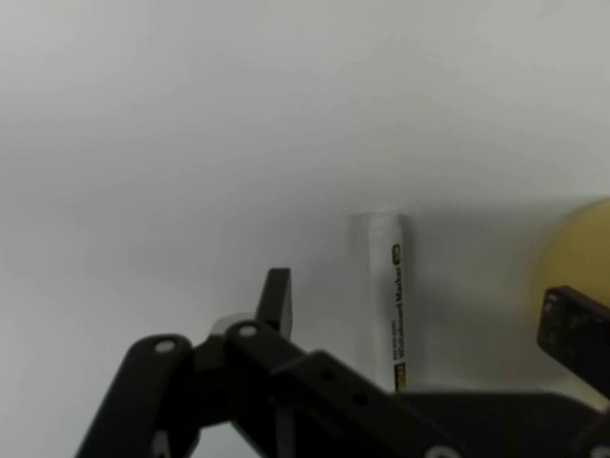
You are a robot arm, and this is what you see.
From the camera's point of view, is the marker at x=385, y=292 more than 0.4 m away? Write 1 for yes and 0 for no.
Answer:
0
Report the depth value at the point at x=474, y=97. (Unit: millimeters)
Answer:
194 mm
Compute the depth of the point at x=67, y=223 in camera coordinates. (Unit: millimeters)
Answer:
225 mm
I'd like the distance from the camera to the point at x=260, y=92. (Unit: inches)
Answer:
8.0 in
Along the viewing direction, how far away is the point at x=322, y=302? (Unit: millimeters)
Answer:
223 mm
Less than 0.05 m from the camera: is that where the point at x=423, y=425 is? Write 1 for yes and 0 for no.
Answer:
0
